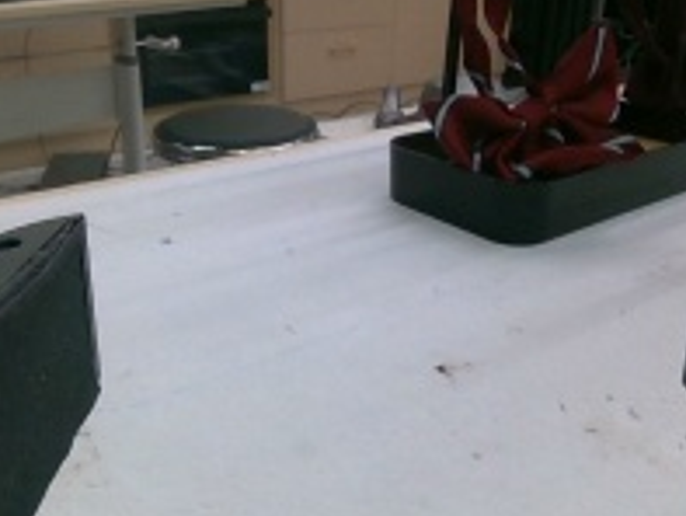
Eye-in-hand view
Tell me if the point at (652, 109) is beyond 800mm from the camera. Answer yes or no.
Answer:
no
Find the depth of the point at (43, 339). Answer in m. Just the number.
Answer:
0.086
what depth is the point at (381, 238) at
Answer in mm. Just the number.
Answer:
346
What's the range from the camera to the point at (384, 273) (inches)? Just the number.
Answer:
12.3
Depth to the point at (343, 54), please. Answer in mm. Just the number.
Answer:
3105
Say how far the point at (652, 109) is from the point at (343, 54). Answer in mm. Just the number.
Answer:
2744
